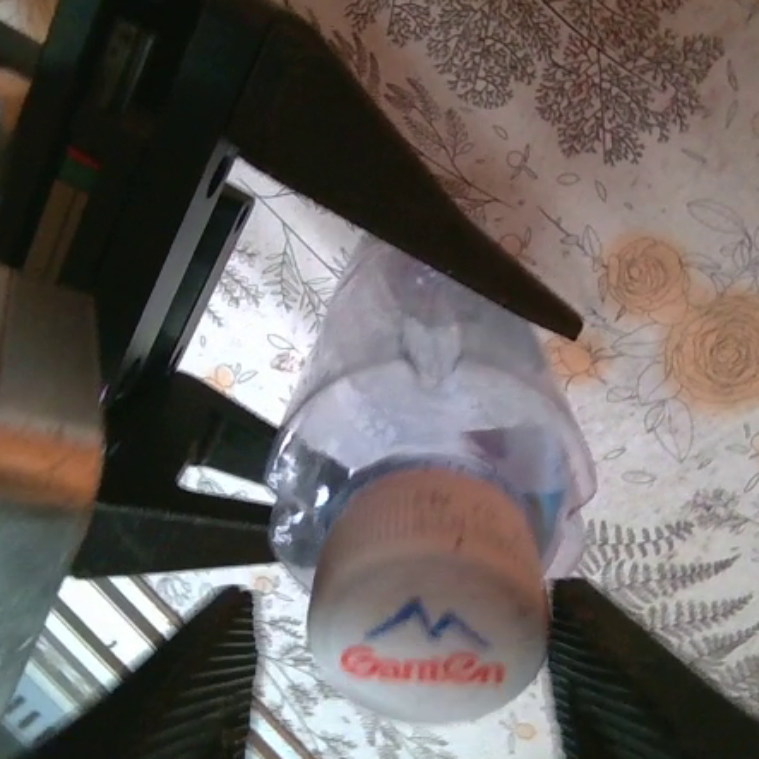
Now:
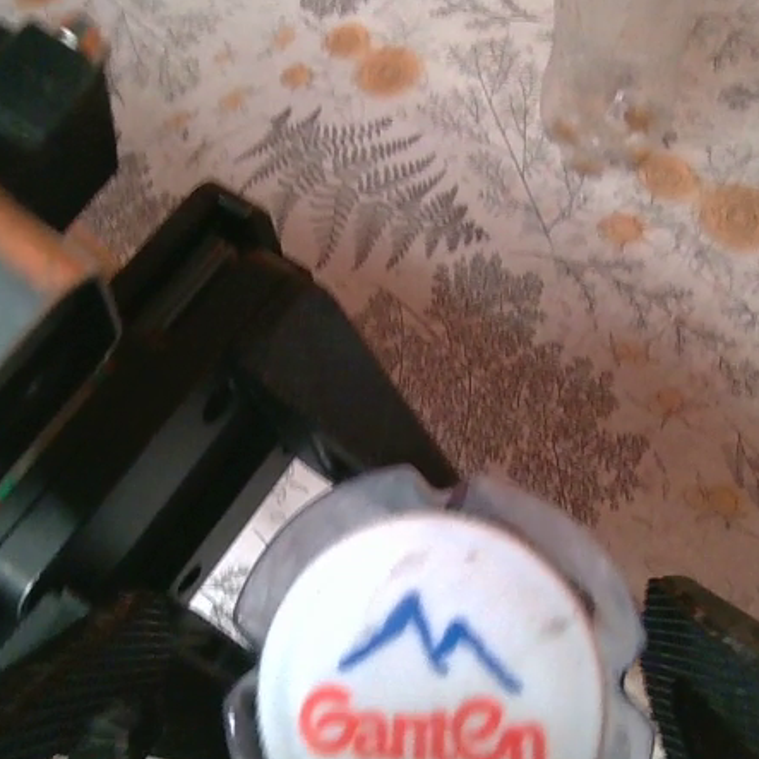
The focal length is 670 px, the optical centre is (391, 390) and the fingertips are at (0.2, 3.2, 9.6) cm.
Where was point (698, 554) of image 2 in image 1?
[752, 195]
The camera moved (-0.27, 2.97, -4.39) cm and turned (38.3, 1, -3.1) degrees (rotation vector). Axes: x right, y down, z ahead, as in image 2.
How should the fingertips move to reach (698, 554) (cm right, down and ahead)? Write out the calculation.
Same point in image 1: (752, 195)
Lens distortion: small
Corrected for the turn = (752, 195) rotated by (-38.3, -1, 3.1) degrees = (750, 682)
Disparity in y = 682 - 554 = 128 px
Pixels from centre = 682 - 390 = 292 px
Depth = (focal length * move down - pixels from centre * move ahead) / disparity = (670 * 2.97 - 292 * (-4.39)) / 128 = (1989.9 - (-1281.88)) / 128 = 3271.78 / 128 = 25.6 cm
Right of the camera = (x - centre x) * depth / focal length = (698 - 391) * 25.6 / 670 = 11.7 cm
Down from the camera = (y - centre y) * depth / focal length = (554 - 390) * 25.6 / 670 = 6.3 cm
Offset = (right, down, depth) - fingertips = (11.7, 6.3, 25.6) - (0.2, 3.2, 9.6) = (11.5, 3.1, 16.0) cm
Would the fingertips close on that exact spot? no
